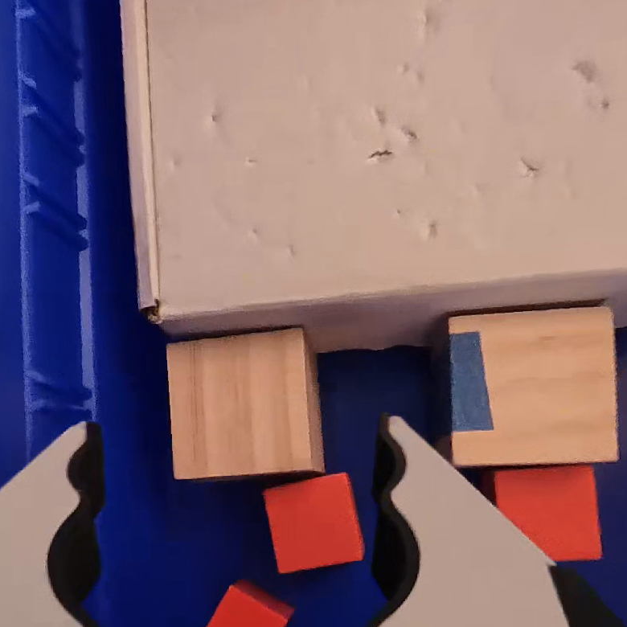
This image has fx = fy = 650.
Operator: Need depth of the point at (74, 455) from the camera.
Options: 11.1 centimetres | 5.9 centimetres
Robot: 11.1 centimetres
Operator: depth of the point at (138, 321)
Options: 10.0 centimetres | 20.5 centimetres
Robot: 20.5 centimetres
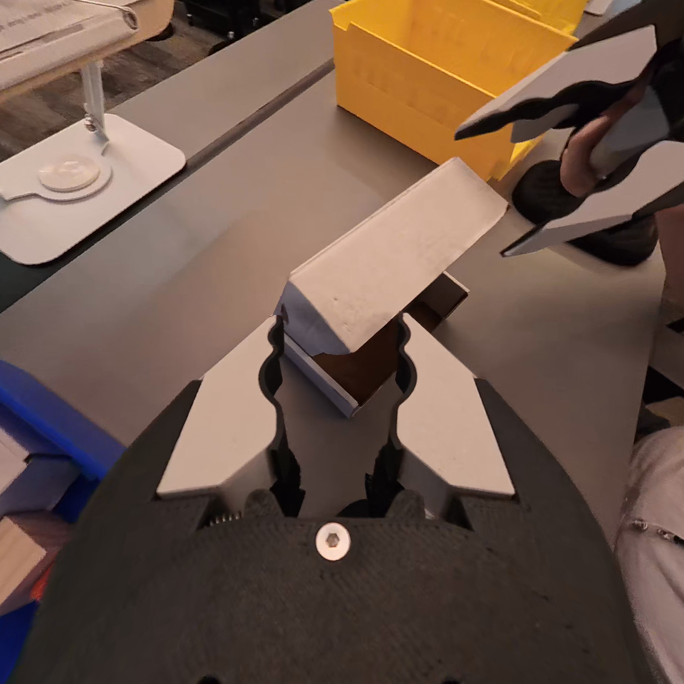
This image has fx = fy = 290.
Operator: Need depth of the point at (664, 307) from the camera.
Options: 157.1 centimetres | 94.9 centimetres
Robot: 94.9 centimetres
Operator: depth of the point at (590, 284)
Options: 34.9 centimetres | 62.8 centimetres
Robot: 34.9 centimetres
